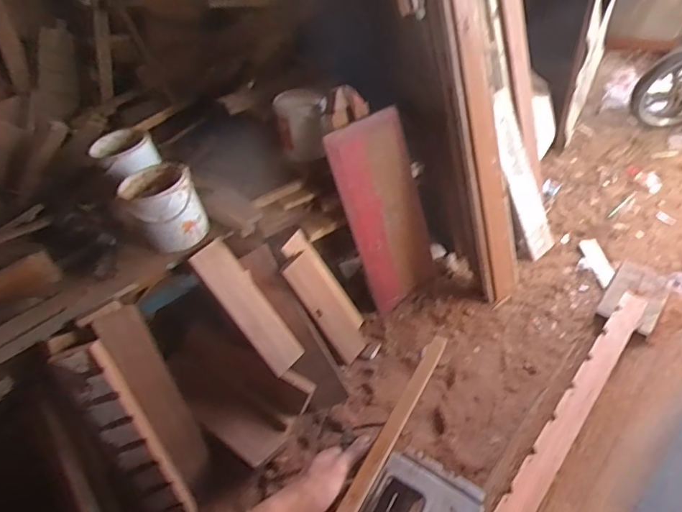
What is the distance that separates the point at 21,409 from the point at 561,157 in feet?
8.533

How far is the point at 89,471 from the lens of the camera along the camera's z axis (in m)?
1.344

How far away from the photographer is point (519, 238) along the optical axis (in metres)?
1.964

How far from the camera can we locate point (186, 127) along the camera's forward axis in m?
1.816

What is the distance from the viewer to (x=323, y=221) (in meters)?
1.742

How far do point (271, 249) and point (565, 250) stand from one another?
1.293 meters

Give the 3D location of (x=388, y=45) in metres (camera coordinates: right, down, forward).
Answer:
(0.183, -0.795, 1.801)

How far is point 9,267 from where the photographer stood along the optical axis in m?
1.365

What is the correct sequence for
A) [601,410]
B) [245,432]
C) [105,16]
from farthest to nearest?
[105,16] → [245,432] → [601,410]

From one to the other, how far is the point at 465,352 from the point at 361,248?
54.6cm

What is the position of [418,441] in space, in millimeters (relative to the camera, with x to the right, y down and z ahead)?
(247, 584, 1495)

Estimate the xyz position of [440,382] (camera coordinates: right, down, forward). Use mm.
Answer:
(344, 431, 1613)

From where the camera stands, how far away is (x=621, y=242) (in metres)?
2.065

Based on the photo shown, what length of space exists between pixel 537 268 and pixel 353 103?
104.4cm

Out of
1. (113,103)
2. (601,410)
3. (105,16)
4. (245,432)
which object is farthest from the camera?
(113,103)

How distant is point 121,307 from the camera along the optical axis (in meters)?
1.376

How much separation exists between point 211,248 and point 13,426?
0.670 meters

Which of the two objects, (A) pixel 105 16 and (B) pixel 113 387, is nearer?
(B) pixel 113 387

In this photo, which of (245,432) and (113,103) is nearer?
(245,432)

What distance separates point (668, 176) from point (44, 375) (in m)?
2.797

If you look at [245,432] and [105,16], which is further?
[105,16]

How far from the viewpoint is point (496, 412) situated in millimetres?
1608

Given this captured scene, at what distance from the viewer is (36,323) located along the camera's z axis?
133.8cm
